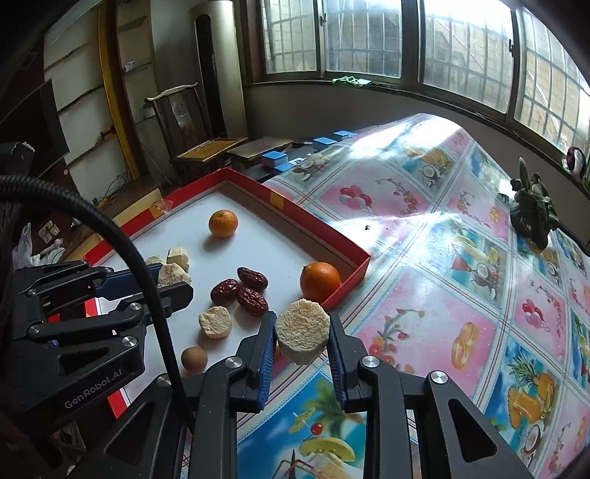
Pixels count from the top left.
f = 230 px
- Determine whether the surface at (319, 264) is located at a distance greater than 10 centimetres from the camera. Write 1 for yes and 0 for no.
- 1
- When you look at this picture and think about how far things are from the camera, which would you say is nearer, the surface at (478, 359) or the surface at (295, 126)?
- The surface at (478, 359)
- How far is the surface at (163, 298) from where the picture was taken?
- Around 12.2 centimetres
